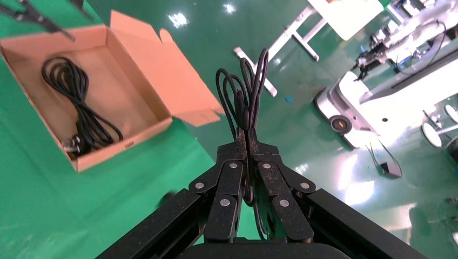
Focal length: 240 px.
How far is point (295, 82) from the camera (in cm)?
207.0
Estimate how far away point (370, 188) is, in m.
1.890
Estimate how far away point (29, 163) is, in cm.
35.6
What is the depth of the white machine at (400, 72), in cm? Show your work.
Actual size ~ 52.5 cm
Endpoints: (379, 42), (426, 107)
Apparent size = sqrt((426 - 379)**2 + (107 - 42)**2) = 80 px
Distance = focal length * actual size / apparent size = 240 * 52.5 / 80 = 157.5 cm
